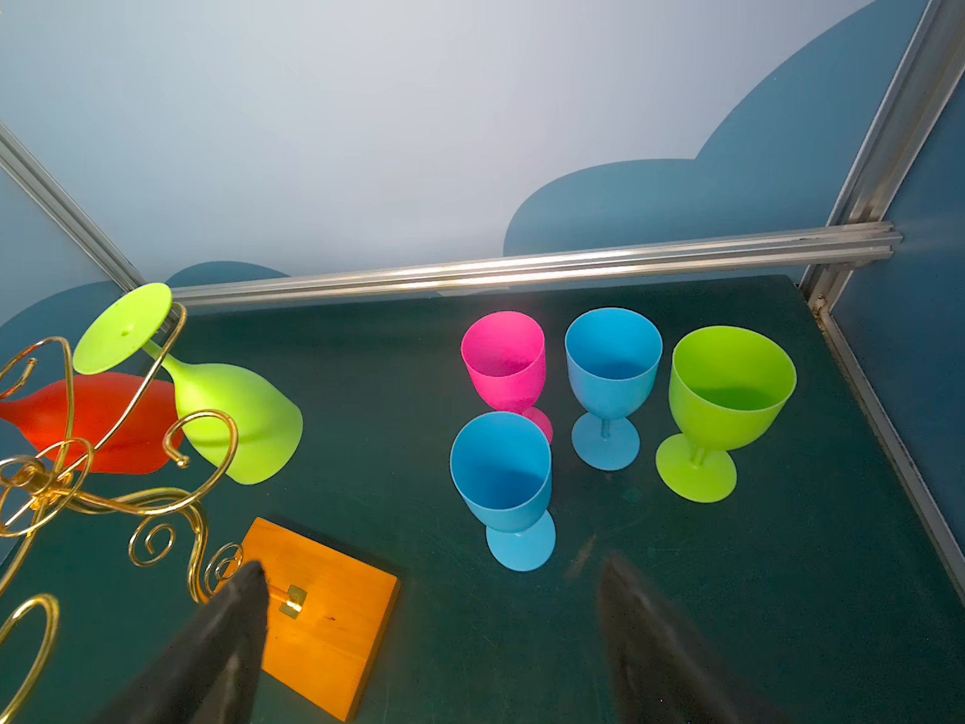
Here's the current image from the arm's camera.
Operator: Along the approach direction, how far is the blue goblet @ [612, 339] past the fingertips in centimetres? Reply in plain English.
Robot: 32.1cm or so.
Operator: Do you need to move left to be aligned with the blue goblet @ [612, 339]? (yes/no)
Robot: no
